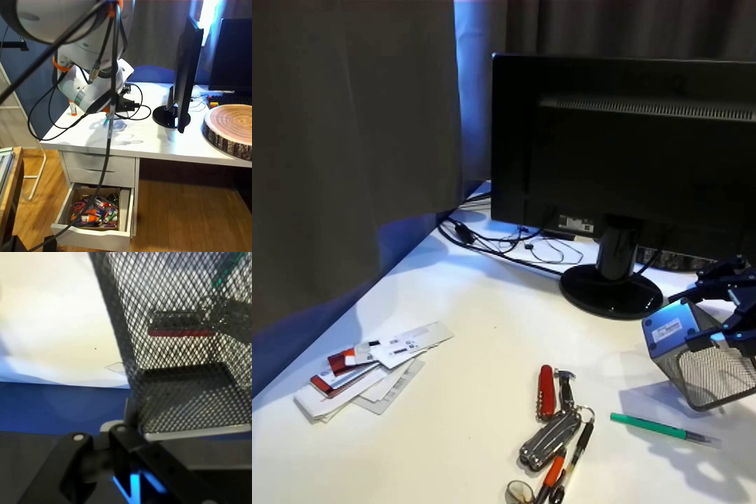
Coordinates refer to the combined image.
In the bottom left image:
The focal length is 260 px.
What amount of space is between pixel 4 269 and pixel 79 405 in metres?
0.416

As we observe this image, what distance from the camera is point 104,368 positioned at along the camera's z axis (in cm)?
53.8

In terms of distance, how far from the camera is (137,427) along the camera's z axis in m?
0.128

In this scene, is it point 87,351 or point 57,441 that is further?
point 57,441

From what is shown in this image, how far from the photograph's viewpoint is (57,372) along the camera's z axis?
0.577 metres

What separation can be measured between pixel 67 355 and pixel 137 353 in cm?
38.5

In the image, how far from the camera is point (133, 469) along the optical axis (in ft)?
0.326

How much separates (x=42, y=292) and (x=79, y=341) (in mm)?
128

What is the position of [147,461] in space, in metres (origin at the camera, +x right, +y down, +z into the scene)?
(0.008, 0.029, 0.089)

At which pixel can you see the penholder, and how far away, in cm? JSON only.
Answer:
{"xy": [197, 406], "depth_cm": 12.9}

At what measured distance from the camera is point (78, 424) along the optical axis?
62.3cm

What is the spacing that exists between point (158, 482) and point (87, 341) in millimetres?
353

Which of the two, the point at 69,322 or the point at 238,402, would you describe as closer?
the point at 238,402

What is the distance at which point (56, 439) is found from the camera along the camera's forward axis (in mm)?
588

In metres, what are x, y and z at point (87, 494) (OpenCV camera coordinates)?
(-0.016, 0.049, 0.110)

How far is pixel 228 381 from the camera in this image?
11.9cm

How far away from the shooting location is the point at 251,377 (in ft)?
0.386

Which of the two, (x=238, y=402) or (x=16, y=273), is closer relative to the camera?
(x=238, y=402)
